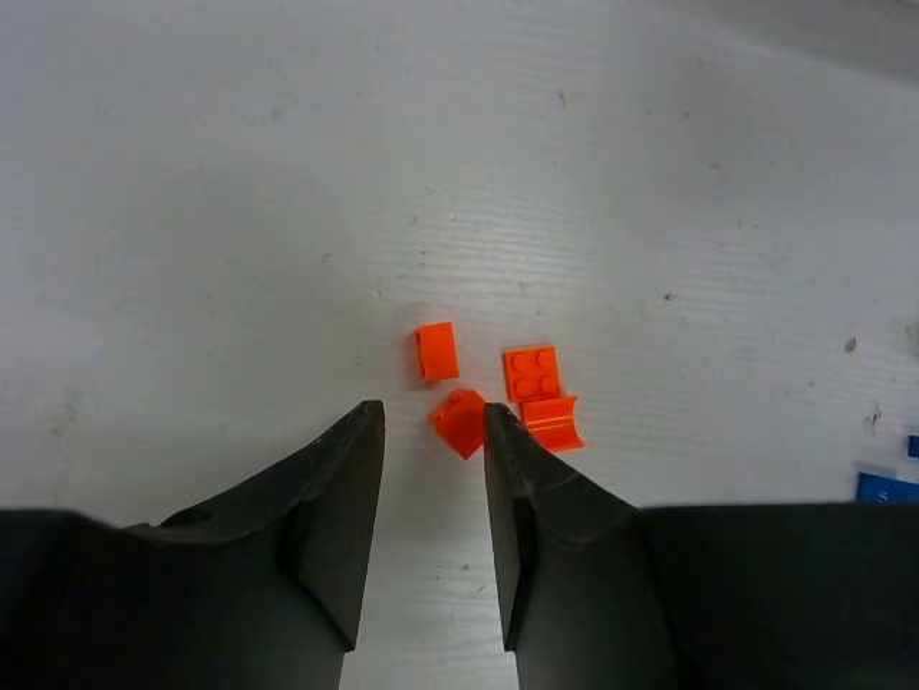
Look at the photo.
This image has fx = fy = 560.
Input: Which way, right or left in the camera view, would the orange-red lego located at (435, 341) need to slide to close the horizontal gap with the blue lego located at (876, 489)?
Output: right
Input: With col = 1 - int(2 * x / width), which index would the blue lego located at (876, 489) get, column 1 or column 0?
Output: column 0
